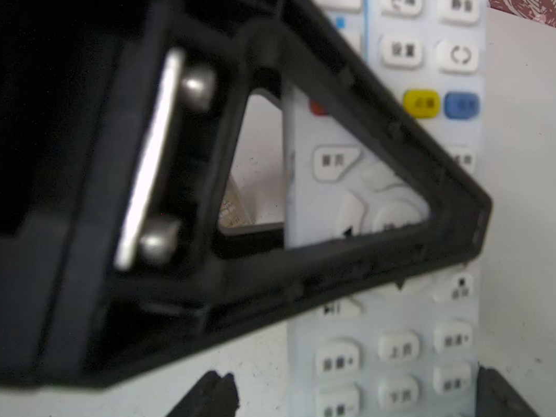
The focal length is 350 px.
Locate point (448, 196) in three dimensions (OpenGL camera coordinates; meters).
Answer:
(0.038, 0.002, -0.073)

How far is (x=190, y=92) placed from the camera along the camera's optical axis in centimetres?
5.1

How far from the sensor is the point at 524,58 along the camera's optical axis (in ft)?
1.240

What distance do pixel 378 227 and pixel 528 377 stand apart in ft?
0.740

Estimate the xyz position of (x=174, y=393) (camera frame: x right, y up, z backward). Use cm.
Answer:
(-6.6, -11.7, -26.8)

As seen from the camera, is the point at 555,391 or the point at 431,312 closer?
the point at 431,312

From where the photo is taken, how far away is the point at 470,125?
0.248 ft

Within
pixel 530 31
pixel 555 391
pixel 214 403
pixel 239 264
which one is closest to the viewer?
pixel 239 264

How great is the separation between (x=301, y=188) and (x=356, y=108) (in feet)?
0.064

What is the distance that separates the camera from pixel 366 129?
0.213 ft

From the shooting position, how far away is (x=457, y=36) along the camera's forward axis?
7.3 centimetres

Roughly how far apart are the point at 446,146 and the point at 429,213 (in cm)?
1.6

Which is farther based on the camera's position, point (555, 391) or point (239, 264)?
point (555, 391)

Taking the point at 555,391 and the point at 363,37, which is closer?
the point at 363,37

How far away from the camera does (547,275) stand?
0.795 feet

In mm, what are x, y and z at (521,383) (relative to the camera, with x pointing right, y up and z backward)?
(163, -110, -213)

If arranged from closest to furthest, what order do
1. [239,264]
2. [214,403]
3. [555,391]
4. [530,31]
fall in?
[239,264], [214,403], [555,391], [530,31]

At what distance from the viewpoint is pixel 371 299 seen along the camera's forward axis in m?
0.078

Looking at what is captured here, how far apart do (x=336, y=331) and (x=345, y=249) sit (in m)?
0.020

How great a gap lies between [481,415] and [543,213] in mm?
263

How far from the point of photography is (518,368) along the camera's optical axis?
21.8 cm

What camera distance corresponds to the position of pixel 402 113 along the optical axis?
0.209ft
